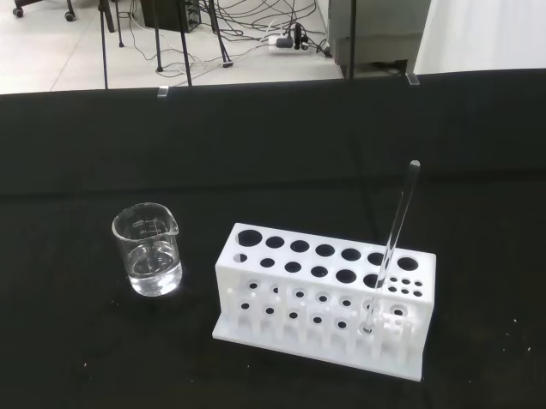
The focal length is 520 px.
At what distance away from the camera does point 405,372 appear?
0.551 metres

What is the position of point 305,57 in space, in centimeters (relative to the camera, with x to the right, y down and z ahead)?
(17.6, -80.3, 286.8)

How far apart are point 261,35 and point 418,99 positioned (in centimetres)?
228.2

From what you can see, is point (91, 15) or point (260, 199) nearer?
point (260, 199)

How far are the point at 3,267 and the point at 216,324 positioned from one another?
0.304m

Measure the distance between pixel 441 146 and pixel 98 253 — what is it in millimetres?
564

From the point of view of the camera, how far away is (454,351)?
0.572 metres

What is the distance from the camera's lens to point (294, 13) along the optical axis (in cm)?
331.7

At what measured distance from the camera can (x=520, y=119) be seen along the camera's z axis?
3.042 ft

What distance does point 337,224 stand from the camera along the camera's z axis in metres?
0.735

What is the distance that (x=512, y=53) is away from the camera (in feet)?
4.491

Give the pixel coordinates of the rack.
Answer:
(326,298)

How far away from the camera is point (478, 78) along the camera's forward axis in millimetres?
1048

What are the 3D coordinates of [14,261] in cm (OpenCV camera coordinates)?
(-34.1, 7.5, 69.9)

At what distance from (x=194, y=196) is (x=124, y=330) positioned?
0.248 meters

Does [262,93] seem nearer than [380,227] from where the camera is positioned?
No

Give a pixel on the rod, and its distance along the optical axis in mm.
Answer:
(395, 230), 472 mm

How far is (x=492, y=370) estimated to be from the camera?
553 mm

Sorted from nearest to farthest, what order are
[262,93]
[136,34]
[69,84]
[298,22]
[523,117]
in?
[523,117] < [262,93] < [69,84] < [298,22] < [136,34]
